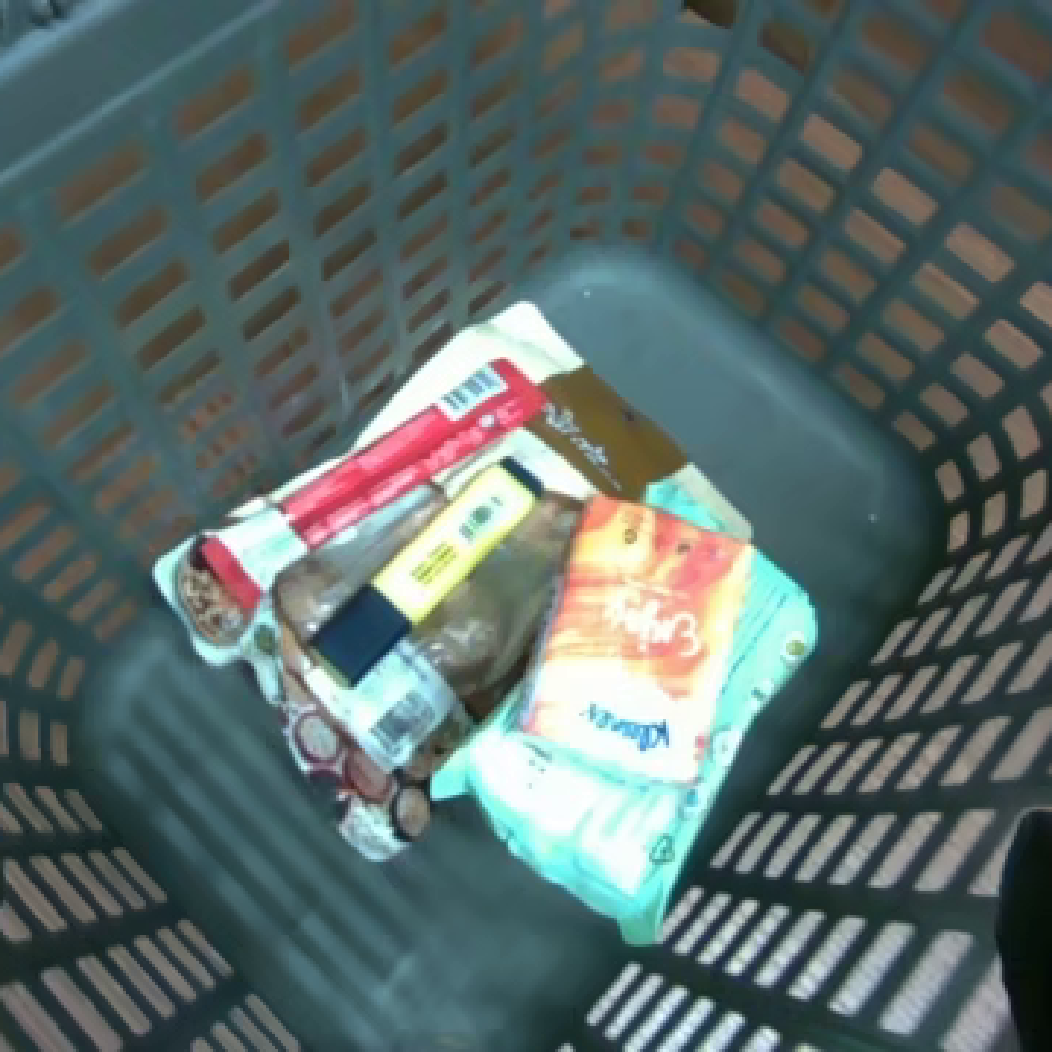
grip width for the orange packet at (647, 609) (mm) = 52
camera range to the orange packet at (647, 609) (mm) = 281
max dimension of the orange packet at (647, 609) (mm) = 76
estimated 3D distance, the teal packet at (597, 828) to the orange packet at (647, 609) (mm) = 66
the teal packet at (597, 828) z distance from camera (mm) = 280
